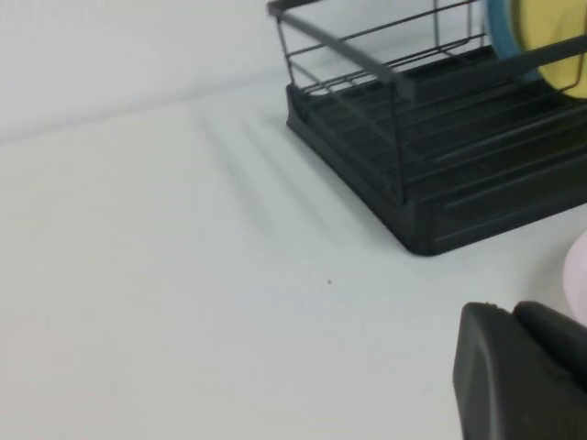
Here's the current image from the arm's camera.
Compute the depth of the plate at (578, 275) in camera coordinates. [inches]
14.5 in
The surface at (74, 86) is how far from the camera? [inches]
28.7 in
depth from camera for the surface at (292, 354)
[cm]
36.2 cm
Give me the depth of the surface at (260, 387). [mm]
344 mm
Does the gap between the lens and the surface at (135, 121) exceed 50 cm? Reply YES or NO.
YES
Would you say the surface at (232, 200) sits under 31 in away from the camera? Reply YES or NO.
YES
